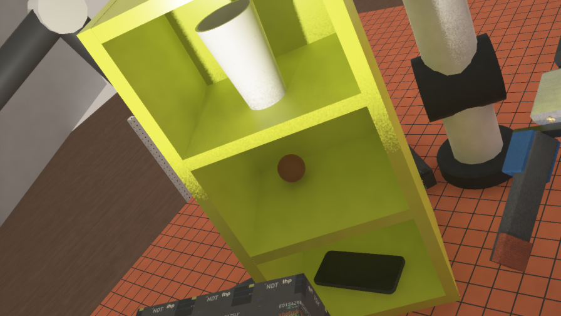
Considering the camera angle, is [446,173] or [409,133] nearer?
[446,173]

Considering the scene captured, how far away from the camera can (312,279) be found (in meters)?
0.845

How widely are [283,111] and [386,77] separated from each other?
2.557 feet

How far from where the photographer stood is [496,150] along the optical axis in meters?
0.852

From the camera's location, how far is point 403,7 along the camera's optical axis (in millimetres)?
1580

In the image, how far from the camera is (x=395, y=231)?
0.848m

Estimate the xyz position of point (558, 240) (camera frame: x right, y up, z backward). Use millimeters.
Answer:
(397, -118, -722)

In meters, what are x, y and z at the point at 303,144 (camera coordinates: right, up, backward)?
(0.036, 0.021, -0.797)

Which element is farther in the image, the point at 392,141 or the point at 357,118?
the point at 357,118

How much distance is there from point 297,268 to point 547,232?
38.6 cm

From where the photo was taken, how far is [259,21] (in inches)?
22.26

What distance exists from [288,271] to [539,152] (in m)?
0.502

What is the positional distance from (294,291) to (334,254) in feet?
1.335

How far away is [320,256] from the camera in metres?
0.879

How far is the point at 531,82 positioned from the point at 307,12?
0.587m

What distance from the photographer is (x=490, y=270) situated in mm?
732

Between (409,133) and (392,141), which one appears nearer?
(392,141)

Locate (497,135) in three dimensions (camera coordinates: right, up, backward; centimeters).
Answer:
(36.2, 3.7, -84.3)

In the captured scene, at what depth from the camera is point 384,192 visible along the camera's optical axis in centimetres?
66.5

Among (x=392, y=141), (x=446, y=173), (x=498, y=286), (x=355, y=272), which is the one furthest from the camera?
(x=446, y=173)

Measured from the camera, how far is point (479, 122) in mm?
813

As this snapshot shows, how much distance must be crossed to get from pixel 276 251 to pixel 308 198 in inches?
3.78

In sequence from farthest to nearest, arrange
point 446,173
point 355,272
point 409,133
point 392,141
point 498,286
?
point 409,133 > point 446,173 > point 355,272 > point 498,286 > point 392,141
